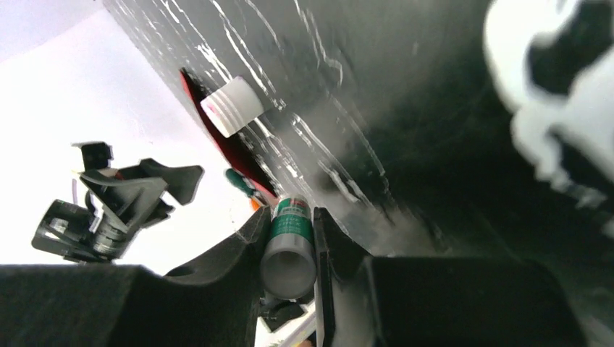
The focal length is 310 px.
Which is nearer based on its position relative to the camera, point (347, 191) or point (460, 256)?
point (460, 256)

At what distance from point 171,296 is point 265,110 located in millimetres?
112

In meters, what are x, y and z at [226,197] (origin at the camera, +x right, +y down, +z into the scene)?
(-0.233, 0.060, 0.901)

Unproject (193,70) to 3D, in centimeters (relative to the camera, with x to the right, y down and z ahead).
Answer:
(-8.9, -8.3, 24.3)

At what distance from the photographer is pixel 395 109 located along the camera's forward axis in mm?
61

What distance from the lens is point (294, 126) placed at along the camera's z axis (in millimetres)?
122

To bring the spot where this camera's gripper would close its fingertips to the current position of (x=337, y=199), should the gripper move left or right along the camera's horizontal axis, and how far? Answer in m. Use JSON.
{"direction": "right", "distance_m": 0.021}

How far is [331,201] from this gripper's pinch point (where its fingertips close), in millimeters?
21

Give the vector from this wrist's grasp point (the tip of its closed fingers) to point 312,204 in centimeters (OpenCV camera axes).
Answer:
(1.1, 0.0, 5.1)

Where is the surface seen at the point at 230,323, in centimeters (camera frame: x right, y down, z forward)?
(-1.5, 2.8, 6.0)

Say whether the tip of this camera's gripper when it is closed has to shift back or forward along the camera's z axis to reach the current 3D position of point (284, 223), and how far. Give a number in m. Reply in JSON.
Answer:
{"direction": "back", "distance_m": 0.027}

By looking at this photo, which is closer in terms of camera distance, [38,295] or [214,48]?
[38,295]

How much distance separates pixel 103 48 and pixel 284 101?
0.898 meters

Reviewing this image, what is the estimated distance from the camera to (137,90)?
2.680 ft

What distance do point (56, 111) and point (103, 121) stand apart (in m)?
0.104

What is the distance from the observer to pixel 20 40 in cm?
71.1

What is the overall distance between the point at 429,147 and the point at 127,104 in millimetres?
917

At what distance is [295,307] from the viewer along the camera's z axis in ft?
2.053

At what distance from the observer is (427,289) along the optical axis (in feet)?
0.106

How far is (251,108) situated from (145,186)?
0.321m

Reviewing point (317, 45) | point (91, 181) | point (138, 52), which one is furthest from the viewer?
point (138, 52)

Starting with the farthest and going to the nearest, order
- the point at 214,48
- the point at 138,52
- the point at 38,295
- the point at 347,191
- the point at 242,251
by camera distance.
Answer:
the point at 138,52
the point at 214,48
the point at 347,191
the point at 242,251
the point at 38,295

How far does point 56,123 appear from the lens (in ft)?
2.515

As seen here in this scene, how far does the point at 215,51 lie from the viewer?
0.148 meters

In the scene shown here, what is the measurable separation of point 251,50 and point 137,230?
421 millimetres

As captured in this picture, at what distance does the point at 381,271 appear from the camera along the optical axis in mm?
34

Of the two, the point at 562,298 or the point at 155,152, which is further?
the point at 155,152
